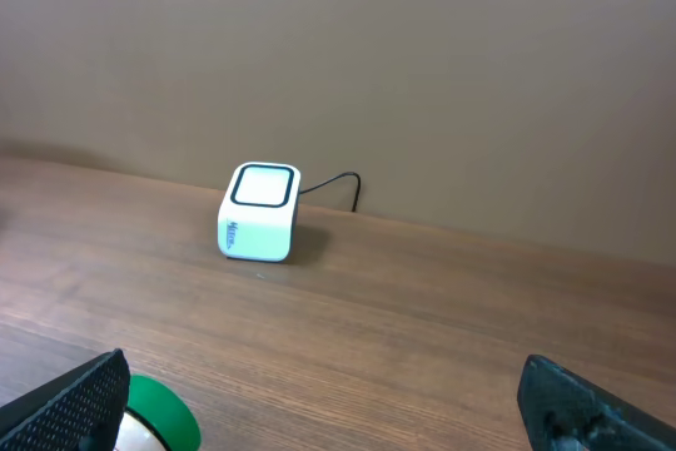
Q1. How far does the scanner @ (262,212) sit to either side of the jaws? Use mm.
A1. Left 76 mm.

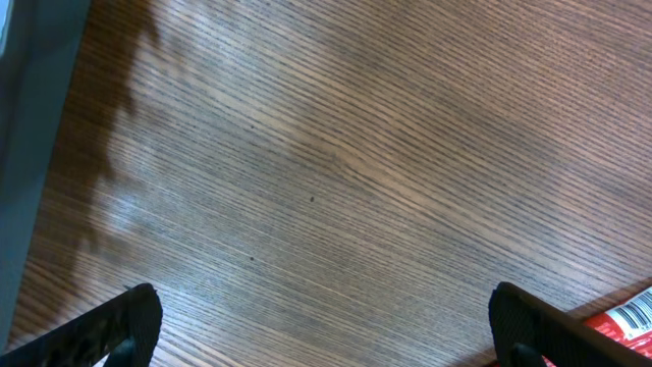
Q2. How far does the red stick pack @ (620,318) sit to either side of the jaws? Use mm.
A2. Right 141 mm.

